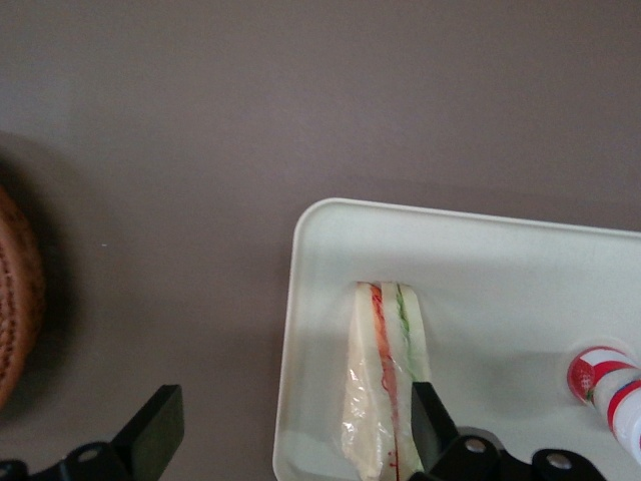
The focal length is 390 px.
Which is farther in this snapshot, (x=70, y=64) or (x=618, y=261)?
(x=70, y=64)

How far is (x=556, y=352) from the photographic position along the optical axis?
0.309 m

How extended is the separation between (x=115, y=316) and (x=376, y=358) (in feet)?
0.779

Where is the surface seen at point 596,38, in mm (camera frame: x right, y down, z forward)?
(196, -149, 278)

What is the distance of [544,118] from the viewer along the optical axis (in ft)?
0.949

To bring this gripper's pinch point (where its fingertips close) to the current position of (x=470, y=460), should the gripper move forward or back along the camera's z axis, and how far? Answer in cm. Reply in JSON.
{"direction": "back", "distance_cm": 6.7}

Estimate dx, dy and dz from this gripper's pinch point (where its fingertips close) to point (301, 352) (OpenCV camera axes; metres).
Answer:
(-0.006, 0.038, 0.170)

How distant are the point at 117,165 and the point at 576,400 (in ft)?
1.404

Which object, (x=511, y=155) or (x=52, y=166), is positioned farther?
(x=52, y=166)

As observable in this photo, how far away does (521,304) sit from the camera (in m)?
0.307

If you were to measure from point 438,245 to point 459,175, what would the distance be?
0.056 m

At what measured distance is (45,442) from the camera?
0.376 metres

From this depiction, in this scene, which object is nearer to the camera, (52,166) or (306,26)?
(306,26)

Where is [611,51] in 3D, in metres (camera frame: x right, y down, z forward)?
(0.207, -0.140, 0.278)

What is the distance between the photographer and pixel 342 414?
1.107 feet

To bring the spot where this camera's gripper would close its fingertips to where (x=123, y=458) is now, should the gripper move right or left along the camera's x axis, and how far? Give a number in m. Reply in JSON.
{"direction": "left", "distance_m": 0.043}

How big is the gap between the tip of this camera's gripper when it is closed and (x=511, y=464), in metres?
0.088

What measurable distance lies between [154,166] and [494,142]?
27.6cm

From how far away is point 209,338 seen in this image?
0.344m

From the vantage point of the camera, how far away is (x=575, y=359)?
306mm

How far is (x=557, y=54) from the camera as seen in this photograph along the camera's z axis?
283mm

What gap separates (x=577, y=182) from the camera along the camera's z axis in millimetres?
292

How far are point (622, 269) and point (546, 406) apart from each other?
124 mm

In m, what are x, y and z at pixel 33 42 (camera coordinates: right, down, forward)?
(-0.243, -0.171, 0.326)

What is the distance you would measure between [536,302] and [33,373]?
45.4 cm
